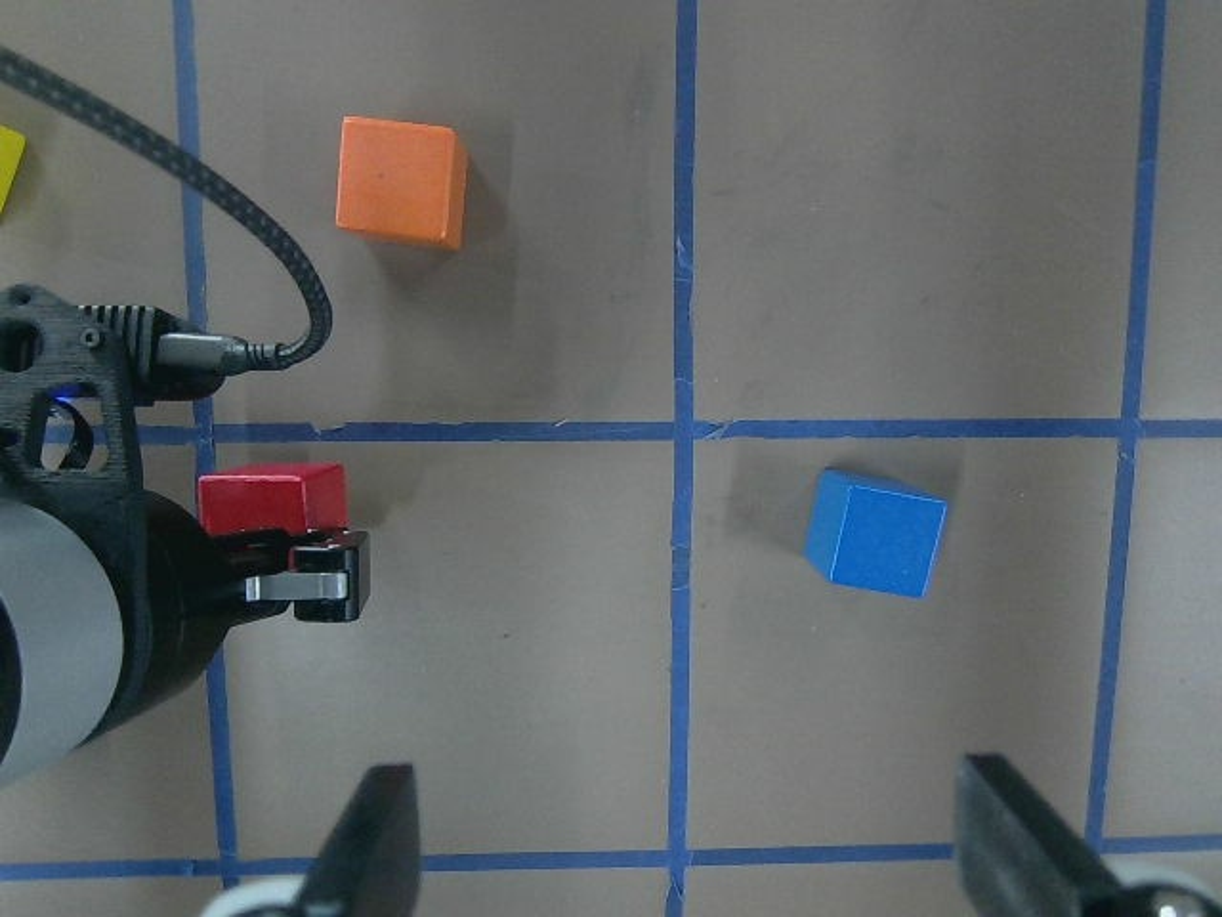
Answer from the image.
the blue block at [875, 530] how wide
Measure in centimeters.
~6 centimeters

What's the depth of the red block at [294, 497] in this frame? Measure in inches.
~15 inches

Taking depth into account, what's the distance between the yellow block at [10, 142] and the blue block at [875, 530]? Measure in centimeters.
~45 centimeters

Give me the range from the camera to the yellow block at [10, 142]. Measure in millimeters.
~417 millimeters

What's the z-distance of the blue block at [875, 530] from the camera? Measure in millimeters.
~423 millimeters

